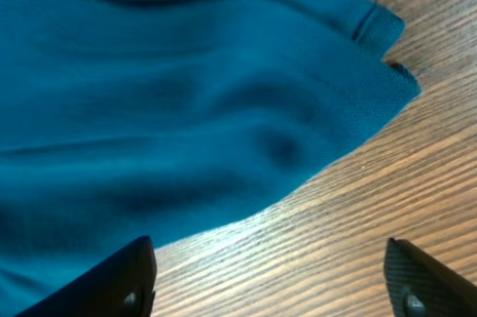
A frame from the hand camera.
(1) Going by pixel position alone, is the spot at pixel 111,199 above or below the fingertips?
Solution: above
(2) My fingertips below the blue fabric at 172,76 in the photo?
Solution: yes
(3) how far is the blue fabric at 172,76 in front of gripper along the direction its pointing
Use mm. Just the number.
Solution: 46
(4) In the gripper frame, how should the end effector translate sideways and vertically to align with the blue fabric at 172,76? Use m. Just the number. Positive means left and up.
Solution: [0.038, 0.039]
